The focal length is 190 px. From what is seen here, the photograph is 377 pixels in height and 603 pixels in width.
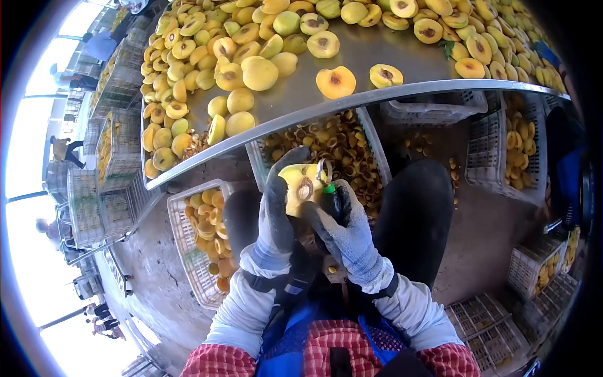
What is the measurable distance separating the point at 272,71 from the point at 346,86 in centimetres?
15.4

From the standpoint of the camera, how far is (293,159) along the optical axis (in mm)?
249

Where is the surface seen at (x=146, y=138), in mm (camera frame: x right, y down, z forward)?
(-456, -169, 422)

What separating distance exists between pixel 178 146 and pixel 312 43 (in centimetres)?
41.0

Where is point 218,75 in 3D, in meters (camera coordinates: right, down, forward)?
(-0.193, -0.284, 0.363)

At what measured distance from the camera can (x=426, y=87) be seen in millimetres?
242

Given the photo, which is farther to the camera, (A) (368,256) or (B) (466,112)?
(B) (466,112)

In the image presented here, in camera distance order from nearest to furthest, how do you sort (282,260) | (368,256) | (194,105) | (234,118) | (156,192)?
(368,256) → (282,260) → (234,118) → (194,105) → (156,192)

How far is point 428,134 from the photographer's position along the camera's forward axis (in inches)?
24.53

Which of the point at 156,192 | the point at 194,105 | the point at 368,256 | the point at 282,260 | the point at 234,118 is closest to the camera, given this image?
the point at 368,256

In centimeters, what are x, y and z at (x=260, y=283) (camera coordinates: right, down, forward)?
(-5.8, 13.0, 26.1)

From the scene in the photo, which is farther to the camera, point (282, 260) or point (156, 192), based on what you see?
point (156, 192)

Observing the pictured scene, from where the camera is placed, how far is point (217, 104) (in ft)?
1.270

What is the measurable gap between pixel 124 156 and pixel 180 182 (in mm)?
407

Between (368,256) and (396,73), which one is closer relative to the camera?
(368,256)

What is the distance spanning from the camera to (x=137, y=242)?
4.352 feet

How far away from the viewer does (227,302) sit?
276mm

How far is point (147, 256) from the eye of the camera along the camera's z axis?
4.216 feet

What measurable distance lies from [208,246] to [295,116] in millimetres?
647

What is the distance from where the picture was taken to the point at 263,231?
238mm

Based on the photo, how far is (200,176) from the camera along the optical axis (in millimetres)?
957

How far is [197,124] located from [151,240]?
54.23 inches

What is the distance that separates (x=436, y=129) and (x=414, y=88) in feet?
1.708
